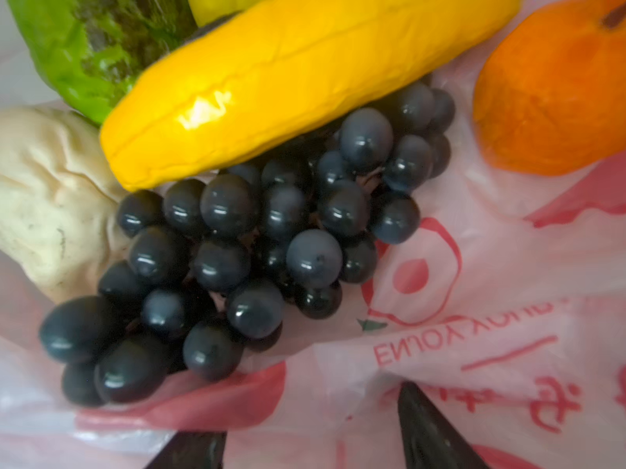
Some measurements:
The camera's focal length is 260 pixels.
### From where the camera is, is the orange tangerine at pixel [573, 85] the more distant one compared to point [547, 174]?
No

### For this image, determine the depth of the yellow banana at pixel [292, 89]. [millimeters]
80

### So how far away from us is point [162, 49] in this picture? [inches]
4.4

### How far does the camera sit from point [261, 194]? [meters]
0.093

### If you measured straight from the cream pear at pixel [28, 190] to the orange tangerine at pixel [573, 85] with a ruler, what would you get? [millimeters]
192

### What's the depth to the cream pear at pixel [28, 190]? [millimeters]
104

